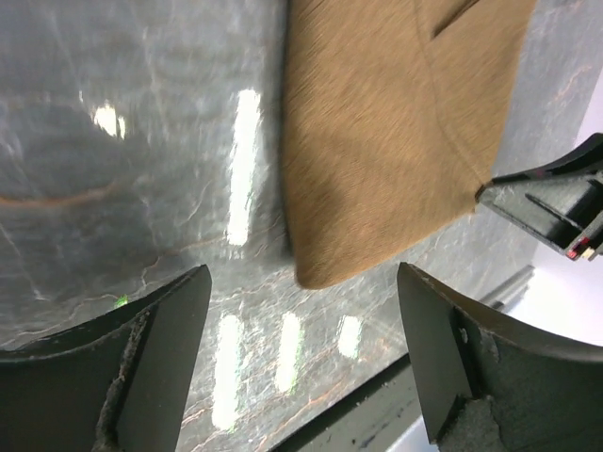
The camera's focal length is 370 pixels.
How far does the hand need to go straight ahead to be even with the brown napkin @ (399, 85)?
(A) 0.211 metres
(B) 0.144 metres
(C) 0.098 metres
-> C
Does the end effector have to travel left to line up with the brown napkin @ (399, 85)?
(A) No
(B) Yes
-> A
